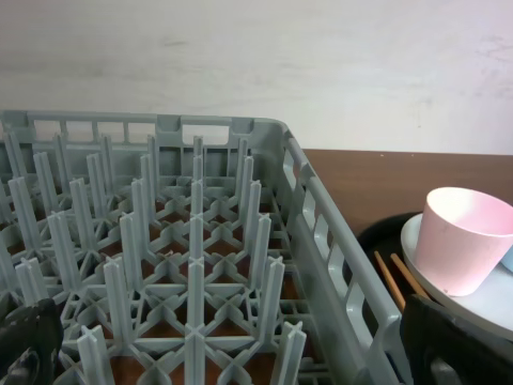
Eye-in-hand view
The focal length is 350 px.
* **grip width for the pink cup at [452, 235] (millimeters):** 74
